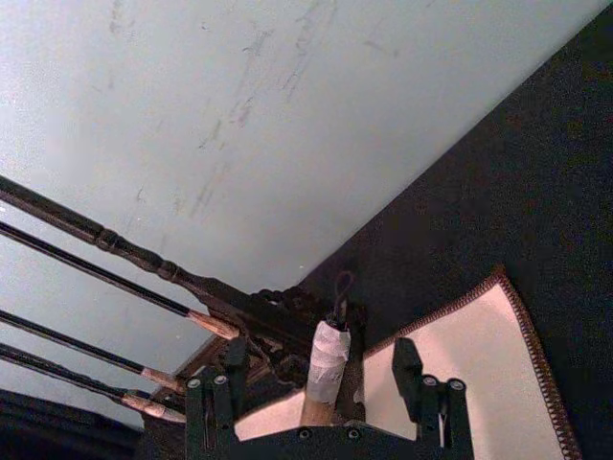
From the lens, the taped brush at <325, 359> is about 13.8 cm away.
The taped brush at <325, 359> and the spot at pixel <467, 188> sit about 20.3 cm from each other.
Measured from the camera, the spot at pixel <397, 425> is 23.3 cm away.
